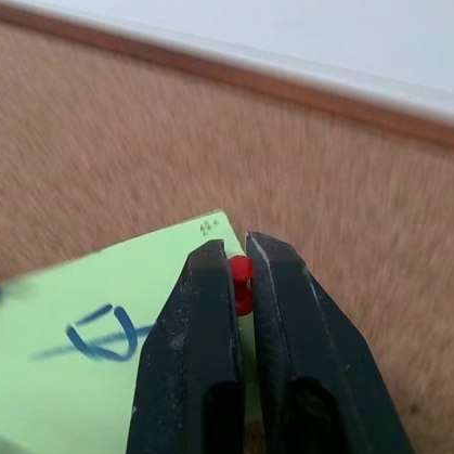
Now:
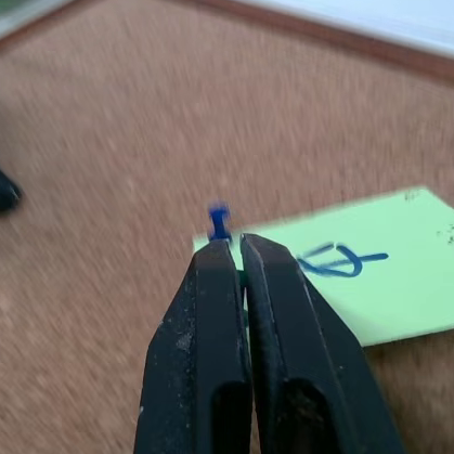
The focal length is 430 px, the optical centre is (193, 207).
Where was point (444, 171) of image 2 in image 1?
[240, 184]
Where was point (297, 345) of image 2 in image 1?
on the gripper
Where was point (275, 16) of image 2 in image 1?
[77, 30]
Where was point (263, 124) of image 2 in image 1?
[53, 146]
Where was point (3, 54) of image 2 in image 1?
out of view
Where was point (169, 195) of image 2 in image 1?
out of view
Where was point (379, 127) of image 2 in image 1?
[177, 142]
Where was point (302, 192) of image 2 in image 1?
[90, 221]
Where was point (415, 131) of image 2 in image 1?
[213, 144]
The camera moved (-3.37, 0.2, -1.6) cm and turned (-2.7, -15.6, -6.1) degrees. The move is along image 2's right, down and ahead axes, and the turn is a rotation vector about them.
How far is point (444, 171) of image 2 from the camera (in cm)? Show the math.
In image 1: (240, 184)
Lens distortion: small
Without the rotation = (240, 184) rotated by (2.7, 15.6, 6.1) degrees = (369, 173)
Disparity in x = 369 - 444 = -75 px
Pixels from centre = 369 - 193 = 176 px
Depth = (focal length · move right - pixels from centre · move ahead) / disparity = (430 · (-3.37) - 176 · (-1.6)) / (-75) = (-1449.1 - (-281.6)) / (-75) = -1167.5 / (-75) = 15.6 cm
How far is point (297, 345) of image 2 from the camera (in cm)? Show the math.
In image 1: it moves with the camera, so can't triangulate
Depth by eye ≈ 6.3 cm
